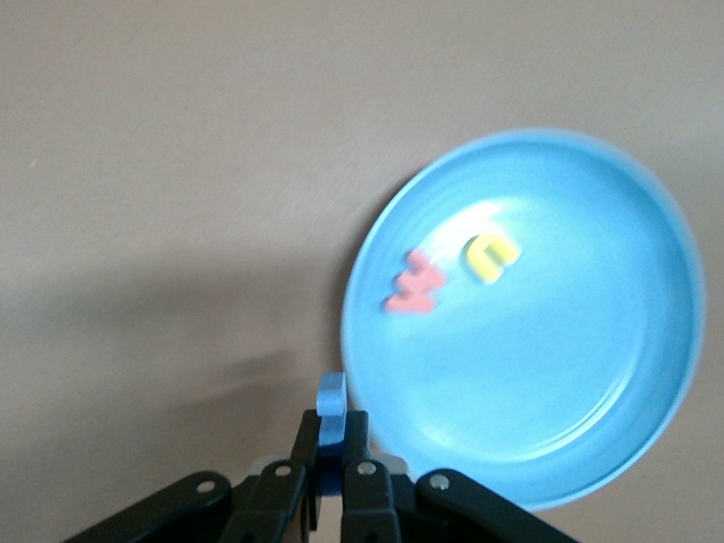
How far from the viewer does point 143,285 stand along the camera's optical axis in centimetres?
21.7

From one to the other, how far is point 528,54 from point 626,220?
106mm

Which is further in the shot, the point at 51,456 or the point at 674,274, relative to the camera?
the point at 674,274

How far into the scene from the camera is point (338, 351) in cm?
23.4

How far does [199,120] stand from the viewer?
0.216 metres

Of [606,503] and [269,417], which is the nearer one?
[269,417]

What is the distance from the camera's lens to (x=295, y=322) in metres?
0.230

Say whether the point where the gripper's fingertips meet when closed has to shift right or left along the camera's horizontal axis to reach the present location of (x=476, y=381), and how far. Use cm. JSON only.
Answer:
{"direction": "right", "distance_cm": 7.3}

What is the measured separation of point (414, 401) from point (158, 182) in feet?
0.566

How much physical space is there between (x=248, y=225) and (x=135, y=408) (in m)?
0.109

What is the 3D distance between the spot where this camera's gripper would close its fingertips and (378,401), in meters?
0.063

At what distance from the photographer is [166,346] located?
0.724ft

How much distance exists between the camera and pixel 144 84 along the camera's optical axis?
0.693 feet

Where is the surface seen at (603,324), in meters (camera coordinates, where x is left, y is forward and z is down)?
(-0.138, 0.251, 0.029)

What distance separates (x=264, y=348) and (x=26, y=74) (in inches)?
6.75

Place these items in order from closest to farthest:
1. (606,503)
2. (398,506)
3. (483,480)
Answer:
(398,506), (483,480), (606,503)

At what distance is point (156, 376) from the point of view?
0.724 ft

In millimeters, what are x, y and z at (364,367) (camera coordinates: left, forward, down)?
(0, 221, 47)

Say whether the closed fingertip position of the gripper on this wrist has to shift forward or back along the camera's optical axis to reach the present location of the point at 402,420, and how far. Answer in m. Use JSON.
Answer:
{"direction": "forward", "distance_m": 0.066}

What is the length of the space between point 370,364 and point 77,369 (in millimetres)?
145

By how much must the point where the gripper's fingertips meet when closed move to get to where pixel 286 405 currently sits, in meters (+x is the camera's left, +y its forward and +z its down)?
(0.030, 0.068, 0.010)

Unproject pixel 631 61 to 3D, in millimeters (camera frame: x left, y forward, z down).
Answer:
(-153, 249, -122)

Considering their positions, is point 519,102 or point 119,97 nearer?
point 119,97

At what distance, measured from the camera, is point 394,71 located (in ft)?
0.752

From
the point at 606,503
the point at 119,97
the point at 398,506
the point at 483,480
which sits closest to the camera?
the point at 398,506

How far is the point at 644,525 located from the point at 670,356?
0.375 feet

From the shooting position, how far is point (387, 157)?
0.760ft
